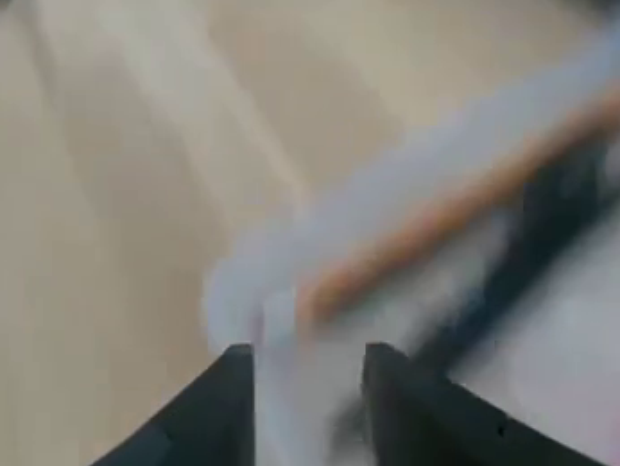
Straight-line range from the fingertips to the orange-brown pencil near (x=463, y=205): 6 inches.
